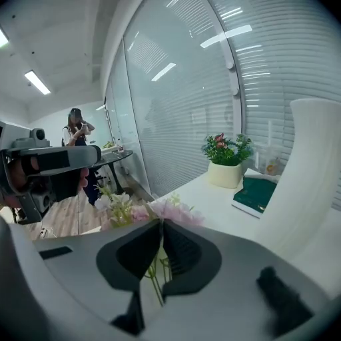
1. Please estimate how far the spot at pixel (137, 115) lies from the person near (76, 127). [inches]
Around 43.4 inches, point to point.
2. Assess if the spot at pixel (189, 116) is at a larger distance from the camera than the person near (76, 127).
No
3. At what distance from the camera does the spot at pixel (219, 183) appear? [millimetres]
Its depth is about 342 millimetres.
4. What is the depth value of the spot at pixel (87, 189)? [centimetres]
The camera is 129.4 centimetres from the spot at pixel (87, 189).
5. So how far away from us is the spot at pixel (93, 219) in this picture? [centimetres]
It's roughly 113.1 centimetres from the lens.
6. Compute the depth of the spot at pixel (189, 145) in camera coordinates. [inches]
I'd estimate 24.4 inches.
